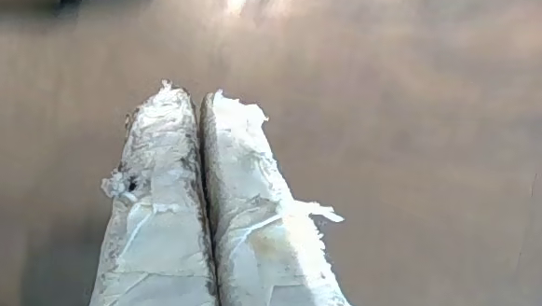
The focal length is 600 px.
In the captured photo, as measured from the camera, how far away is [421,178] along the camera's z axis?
0.590 metres

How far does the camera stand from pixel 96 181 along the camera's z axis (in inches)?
21.47

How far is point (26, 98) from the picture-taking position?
52.2 cm

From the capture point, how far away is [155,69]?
0.538m

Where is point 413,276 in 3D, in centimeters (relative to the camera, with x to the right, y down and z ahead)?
(12.9, 11.6, 60.3)

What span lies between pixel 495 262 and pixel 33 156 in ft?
1.459

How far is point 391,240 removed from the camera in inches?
23.42

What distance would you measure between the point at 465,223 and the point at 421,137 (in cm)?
9.2

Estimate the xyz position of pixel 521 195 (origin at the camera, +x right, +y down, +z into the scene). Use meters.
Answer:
(0.224, 0.039, 0.608)

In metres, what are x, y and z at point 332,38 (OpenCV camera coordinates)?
(0.052, -0.103, 0.560)

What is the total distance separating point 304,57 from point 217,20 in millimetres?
85

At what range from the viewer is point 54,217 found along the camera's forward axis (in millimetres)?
541

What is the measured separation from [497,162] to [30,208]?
436mm

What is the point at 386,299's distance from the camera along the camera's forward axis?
0.602 metres

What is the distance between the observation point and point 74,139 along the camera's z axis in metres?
0.535

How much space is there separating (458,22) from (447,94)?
64 mm

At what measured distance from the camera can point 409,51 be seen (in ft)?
1.877

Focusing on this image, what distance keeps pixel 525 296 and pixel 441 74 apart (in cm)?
22.7
